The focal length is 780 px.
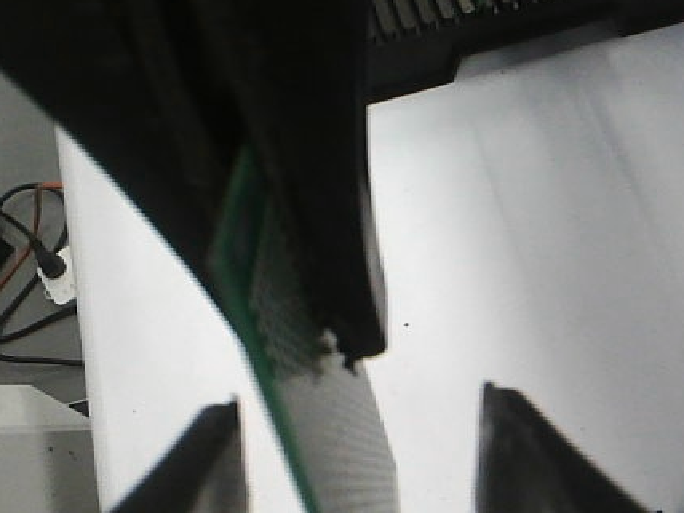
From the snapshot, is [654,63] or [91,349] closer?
[91,349]

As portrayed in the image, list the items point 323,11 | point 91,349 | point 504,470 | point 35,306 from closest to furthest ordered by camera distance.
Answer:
point 323,11
point 504,470
point 91,349
point 35,306

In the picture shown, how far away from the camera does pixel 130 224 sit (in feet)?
1.213

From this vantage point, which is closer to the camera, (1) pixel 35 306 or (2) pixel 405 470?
(2) pixel 405 470

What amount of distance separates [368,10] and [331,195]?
0.021 m

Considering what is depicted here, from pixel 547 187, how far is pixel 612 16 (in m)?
0.093

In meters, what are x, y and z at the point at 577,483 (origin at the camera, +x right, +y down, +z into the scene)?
(0.025, 0.024, 0.086)

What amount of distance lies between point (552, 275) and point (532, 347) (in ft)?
0.111

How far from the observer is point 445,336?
337 mm

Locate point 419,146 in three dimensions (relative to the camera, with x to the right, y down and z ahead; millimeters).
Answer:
(37, -52, 373)

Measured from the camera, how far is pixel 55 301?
115.4cm

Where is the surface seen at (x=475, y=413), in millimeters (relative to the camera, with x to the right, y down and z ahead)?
(55, 64, 324)

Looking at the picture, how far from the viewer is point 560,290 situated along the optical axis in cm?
34.0

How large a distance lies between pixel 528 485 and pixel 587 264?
270mm

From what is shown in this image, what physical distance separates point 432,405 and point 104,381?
0.141 meters

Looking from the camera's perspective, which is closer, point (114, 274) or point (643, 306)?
point (643, 306)

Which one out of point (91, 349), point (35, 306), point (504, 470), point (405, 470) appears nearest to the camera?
point (504, 470)

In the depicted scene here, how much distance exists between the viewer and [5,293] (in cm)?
118.0

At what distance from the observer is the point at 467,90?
382mm

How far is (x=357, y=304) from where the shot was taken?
9.6cm

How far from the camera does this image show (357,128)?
84mm

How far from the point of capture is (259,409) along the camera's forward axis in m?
0.334

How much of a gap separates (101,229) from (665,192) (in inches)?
10.17
